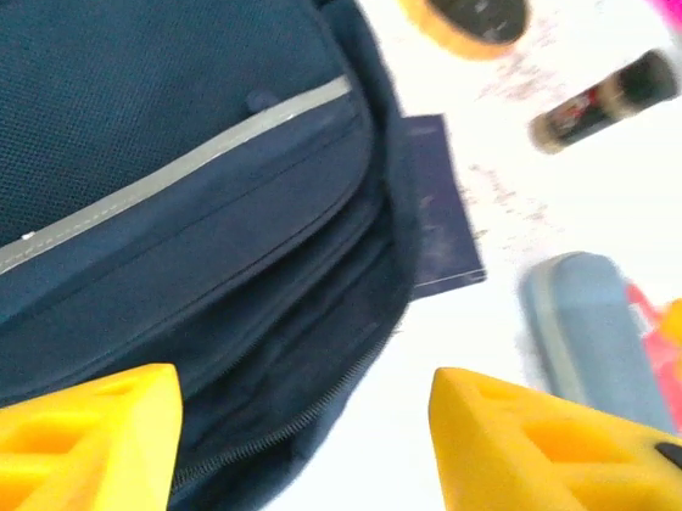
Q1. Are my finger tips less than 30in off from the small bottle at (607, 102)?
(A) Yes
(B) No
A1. (A) Yes

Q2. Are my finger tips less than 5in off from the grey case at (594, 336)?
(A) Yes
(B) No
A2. (B) No

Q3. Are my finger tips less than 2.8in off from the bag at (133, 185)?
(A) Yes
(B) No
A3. (B) No

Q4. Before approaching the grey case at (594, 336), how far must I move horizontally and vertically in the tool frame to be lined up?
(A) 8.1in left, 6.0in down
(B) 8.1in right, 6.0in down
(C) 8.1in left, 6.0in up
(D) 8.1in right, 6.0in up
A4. (B) 8.1in right, 6.0in down

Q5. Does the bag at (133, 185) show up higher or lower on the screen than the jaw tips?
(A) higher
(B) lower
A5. (A) higher

